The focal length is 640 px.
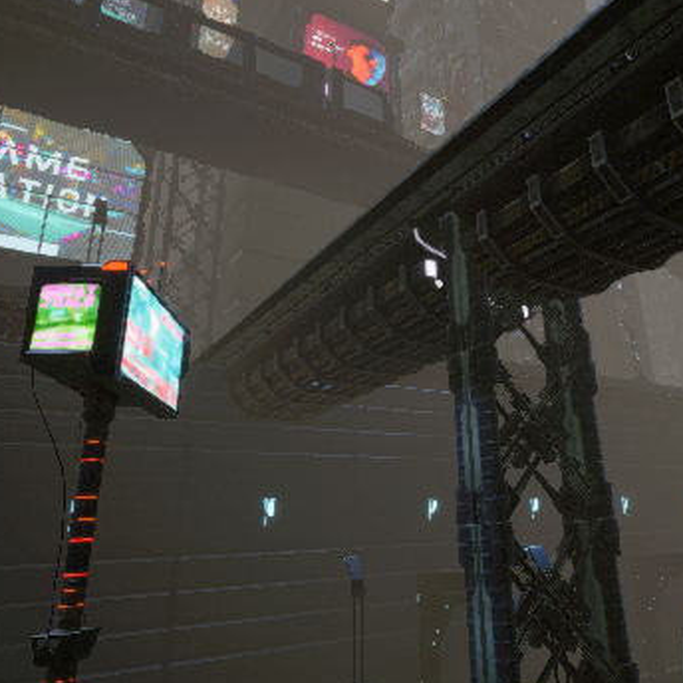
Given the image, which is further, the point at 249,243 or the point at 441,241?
the point at 249,243

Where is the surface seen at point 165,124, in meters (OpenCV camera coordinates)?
(-7.26, -9.40, 28.20)

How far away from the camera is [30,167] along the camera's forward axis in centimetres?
3257

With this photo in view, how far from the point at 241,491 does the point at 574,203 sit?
16.2 metres

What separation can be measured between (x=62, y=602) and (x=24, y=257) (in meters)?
26.3

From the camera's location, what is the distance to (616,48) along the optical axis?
26.7 ft

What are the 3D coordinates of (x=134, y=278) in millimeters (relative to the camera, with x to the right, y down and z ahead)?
(-2598, -854, 8793)

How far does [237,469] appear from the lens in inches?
874

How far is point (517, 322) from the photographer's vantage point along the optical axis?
42.2 ft

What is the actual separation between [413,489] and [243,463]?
6.92 m

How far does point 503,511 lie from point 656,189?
18.2 feet

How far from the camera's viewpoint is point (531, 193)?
31.7 feet

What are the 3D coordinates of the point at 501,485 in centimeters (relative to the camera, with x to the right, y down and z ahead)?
(268, 234, 1034)

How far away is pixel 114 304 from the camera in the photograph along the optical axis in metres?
8.49

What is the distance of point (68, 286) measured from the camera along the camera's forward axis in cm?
860

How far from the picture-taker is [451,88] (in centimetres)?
5277

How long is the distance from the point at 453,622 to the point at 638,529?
12353 mm

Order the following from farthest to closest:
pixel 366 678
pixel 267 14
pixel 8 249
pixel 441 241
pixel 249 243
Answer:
pixel 267 14 > pixel 249 243 > pixel 8 249 > pixel 366 678 > pixel 441 241

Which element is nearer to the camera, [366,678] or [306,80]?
[366,678]

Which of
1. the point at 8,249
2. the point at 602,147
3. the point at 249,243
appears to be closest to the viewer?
the point at 602,147

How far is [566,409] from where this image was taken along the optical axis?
12.4 metres

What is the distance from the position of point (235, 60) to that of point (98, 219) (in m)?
10.9

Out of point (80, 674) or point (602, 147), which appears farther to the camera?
point (80, 674)
